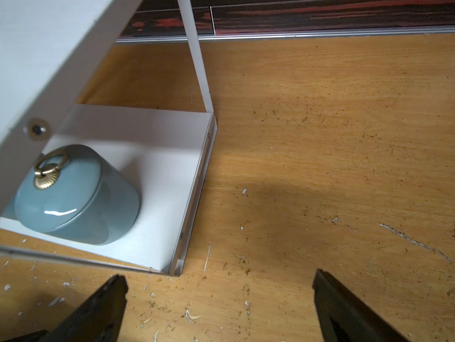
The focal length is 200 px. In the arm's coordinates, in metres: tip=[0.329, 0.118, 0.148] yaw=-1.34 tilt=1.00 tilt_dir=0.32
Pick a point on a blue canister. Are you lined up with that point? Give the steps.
Blue canister: at (74, 194)
Spot straight below the gripper: (233, 291)
Offset right in the picture ≈ -0.118 m
Offset up in the picture ≈ 0.059 m
Picture right, in the arm's axes = (cos(yaw), sin(yaw)) = (cos(-1.34), sin(-1.34)) = (0.229, -0.973)
Picture up, in the arm's axes = (-sin(yaw), cos(yaw)) = (0.973, 0.229)
Move = offset right × picture right + offset up × picture up = -0.118 × (0.229, -0.973) + 0.059 × (0.973, 0.229) = (0.030, 0.128) m
Target = tip + move = (0.329, 0.118) + (0.030, 0.128) = (0.359, 0.246) m
Length of the move = √(0.030² + 0.128²) = 0.131 m
Lined up (within 0.02 m)? 0.131 ≥ 0.02, so no
